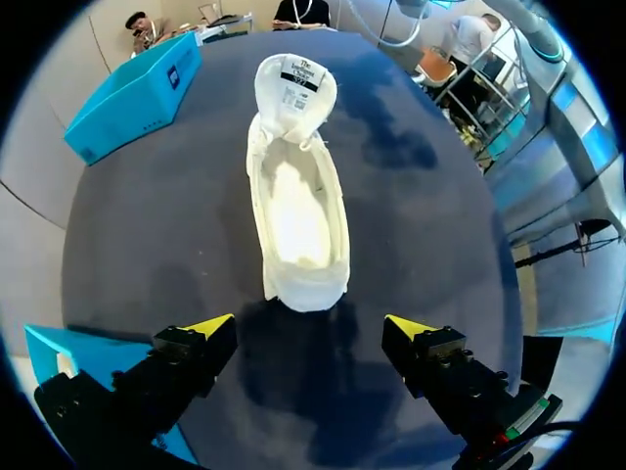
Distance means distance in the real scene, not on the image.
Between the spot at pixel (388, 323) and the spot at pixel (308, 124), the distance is 0.17 m.
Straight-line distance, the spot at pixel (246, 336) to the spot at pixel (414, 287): 0.22 m.
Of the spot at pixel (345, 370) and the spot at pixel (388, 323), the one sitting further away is the spot at pixel (345, 370).
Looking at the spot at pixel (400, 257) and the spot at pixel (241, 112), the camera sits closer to the spot at pixel (400, 257).
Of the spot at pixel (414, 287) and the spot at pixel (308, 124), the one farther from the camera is the spot at pixel (414, 287).
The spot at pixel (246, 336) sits 0.21 m from the camera.
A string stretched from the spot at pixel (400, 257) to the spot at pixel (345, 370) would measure 0.16 m.
